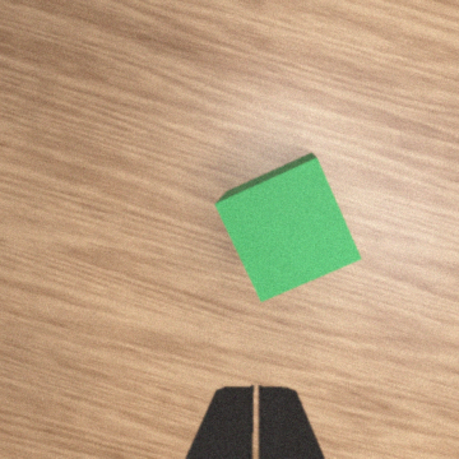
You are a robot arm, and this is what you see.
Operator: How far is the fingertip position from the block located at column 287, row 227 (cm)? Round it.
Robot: about 9 centimetres
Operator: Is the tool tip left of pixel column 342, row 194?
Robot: yes
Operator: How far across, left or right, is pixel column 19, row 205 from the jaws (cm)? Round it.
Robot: left: 10 centimetres
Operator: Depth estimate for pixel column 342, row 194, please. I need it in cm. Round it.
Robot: about 22 centimetres
